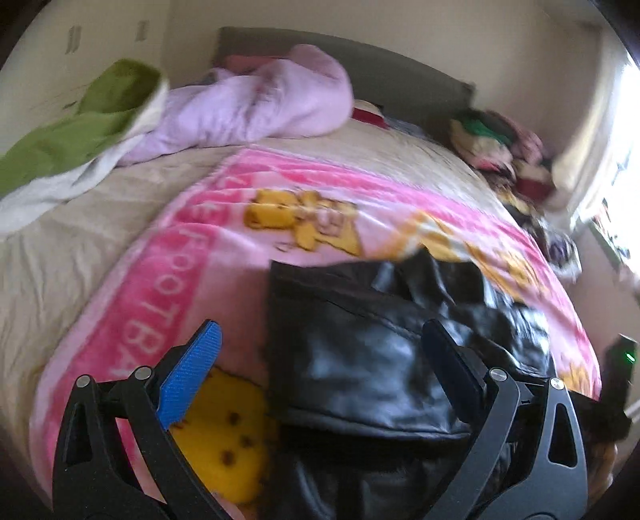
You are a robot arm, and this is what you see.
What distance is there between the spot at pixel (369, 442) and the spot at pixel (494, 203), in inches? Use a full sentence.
A straight line from the spot at pixel (369, 442) to the spot at pixel (494, 203) would be 43.2 inches long.
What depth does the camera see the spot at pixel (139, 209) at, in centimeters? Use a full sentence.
In camera coordinates, the spot at pixel (139, 209) has a depth of 36.3 centimeters.
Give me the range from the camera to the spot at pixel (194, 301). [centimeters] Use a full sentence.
The spot at pixel (194, 301) sits 25.0 centimeters from the camera.
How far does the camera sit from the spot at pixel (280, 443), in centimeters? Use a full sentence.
The z-distance from the camera to the spot at pixel (280, 443) is 16.0 centimeters.
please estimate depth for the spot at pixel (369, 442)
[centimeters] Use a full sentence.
The spot at pixel (369, 442) has a depth from the camera of 16.5 centimeters.
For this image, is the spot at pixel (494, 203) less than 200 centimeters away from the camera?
yep
